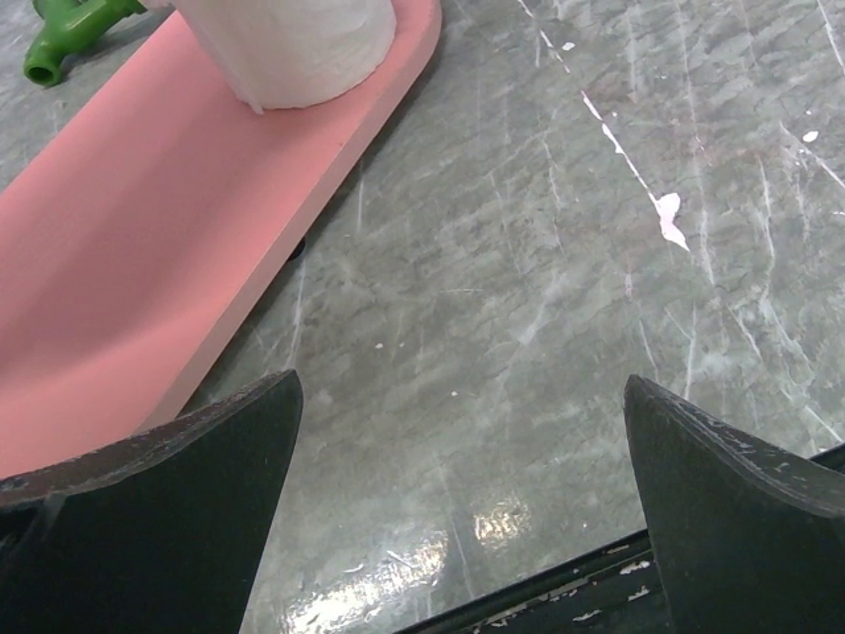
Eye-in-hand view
(1) Does the extended centerline of the gripper come within 4cm of the plain white roll?
Solution: no
(2) How far must the end effector move forward until its tips are level with the plain white roll (cm)? Leave out the unit.
Solution: 19.5
